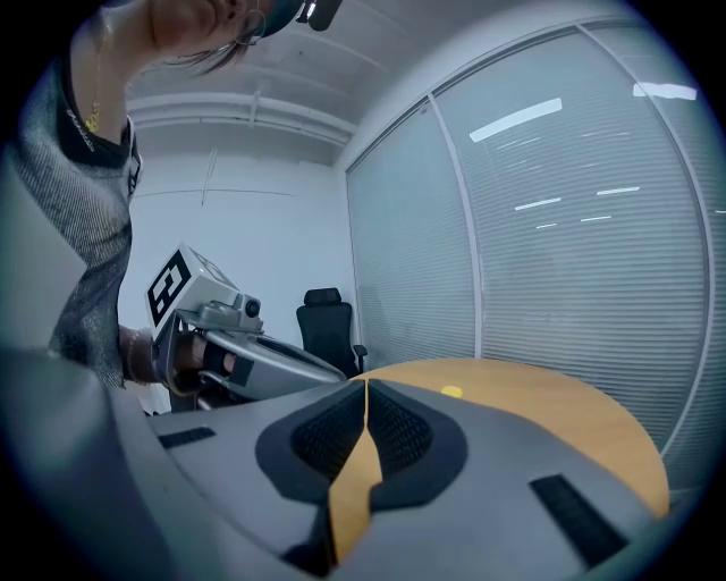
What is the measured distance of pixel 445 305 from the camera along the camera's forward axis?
0.910 m

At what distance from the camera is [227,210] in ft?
4.109

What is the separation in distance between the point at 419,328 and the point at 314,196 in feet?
5.458

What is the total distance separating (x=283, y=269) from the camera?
1505 millimetres

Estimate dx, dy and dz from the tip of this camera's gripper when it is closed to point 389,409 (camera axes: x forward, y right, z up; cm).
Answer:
(-2.8, 2.0, -0.7)

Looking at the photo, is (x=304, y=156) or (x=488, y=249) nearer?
(x=488, y=249)

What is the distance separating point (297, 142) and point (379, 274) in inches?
74.44

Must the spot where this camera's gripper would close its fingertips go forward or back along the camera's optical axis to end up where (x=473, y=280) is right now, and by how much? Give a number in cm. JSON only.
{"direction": "forward", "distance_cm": 65.4}

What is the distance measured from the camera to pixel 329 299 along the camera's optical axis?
1.609m

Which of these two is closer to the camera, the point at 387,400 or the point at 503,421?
the point at 503,421

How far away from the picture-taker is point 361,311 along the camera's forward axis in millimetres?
1584

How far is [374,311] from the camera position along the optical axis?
1.421m

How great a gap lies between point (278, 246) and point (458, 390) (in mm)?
1695

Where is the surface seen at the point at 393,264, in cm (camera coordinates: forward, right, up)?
(120.7, 20.1, 20.9)

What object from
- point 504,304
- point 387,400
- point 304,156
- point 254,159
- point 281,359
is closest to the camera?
point 387,400

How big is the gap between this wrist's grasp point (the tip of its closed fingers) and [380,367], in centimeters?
144.5

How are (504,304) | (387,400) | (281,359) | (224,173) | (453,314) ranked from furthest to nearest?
1. (224,173)
2. (453,314)
3. (504,304)
4. (281,359)
5. (387,400)

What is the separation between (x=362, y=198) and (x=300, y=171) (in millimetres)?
857

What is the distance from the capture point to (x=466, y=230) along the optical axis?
76.3cm

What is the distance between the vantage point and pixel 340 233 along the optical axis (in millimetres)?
1714

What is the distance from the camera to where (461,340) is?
839 millimetres

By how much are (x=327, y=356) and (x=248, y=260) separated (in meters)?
1.138

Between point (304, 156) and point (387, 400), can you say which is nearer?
point (387, 400)

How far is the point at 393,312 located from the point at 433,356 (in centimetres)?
42.7

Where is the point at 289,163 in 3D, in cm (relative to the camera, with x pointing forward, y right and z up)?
(151.9, -82.8, 143.2)

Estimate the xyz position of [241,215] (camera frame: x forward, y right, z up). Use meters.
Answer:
(1.316, -1.170, 0.746)

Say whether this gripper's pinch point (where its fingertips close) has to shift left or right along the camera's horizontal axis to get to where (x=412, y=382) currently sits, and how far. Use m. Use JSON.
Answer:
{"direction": "right", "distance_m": 0.192}
